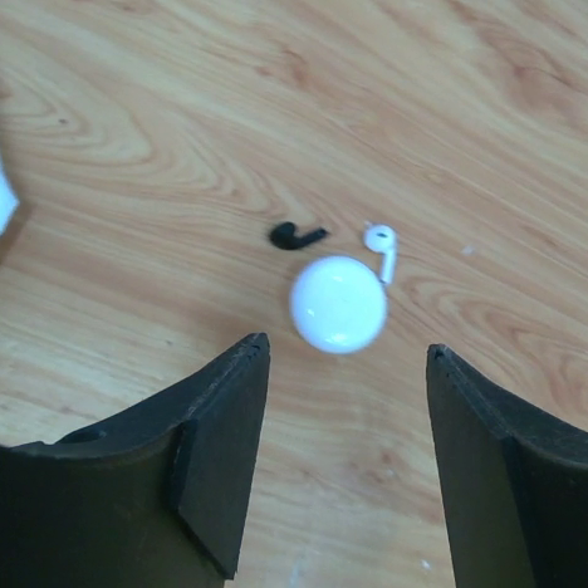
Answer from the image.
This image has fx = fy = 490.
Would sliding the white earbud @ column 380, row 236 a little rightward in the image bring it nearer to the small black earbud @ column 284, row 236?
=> No
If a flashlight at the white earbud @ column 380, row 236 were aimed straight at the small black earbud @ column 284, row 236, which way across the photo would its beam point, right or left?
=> Left
